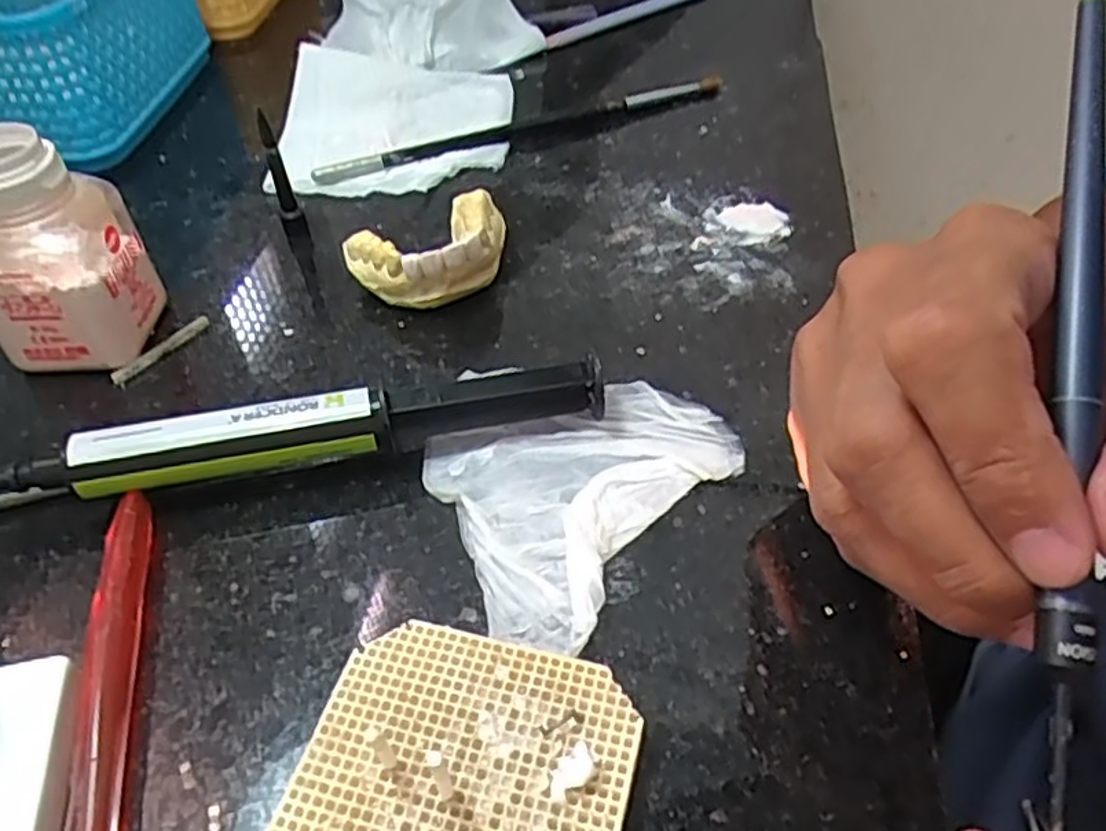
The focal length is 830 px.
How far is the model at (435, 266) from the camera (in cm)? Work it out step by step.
Edges: (350, 273), (504, 217)
Real span across the line of sight: about 5.6 cm
Apparent span = sqrt((504 - 350)^2 + (273 - 217)^2) = 164 px
Depth = focal length * real span / apparent span = 830 * 5.6 / 164 = 28.3 cm
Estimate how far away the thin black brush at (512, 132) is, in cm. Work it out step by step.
Edges: (311, 180), (720, 85)
Real span across the line of sight: about 18.1 cm
Apparent span = sqrt((720 - 311)^2 + (180 - 85)^2) = 420 px
Depth = focal length * real span / apparent span = 830 * 18.1 / 420 = 35.8 cm
